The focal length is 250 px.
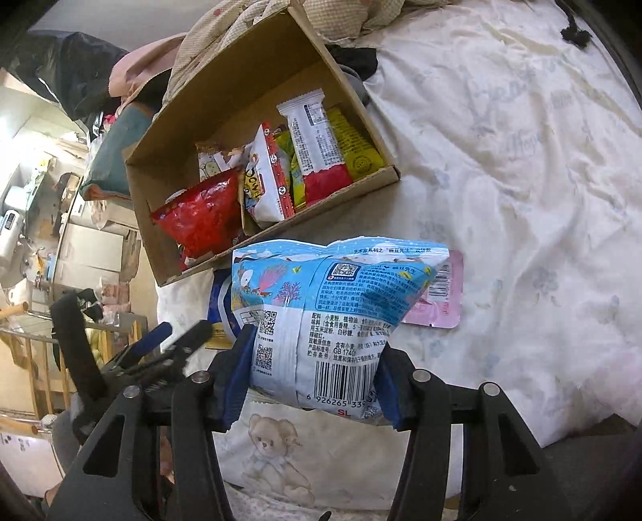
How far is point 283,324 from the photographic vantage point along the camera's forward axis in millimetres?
91

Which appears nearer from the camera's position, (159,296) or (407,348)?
(407,348)

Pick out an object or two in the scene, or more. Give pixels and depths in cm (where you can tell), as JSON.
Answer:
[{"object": "bunched blanket", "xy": [224, 25]}, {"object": "bed", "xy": [521, 180]}, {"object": "light blue snack bag", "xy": [332, 303], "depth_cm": 8.6}]

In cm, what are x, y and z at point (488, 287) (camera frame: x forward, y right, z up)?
(14.8, 13.2, -1.6)

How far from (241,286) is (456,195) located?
0.585 ft

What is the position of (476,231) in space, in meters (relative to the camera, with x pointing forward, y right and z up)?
(0.161, 0.130, 0.027)

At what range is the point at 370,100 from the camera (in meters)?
0.241

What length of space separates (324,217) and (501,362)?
207mm

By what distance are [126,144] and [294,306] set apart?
793 mm

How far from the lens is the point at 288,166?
20.8cm

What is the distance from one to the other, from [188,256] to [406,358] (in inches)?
9.00

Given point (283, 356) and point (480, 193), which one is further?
point (480, 193)

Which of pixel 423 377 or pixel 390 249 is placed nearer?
pixel 423 377

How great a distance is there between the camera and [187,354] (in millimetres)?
164

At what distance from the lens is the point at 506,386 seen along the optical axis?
12.2 centimetres

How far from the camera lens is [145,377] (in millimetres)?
132

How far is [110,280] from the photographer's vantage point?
1.897 m

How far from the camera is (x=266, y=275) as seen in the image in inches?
4.30
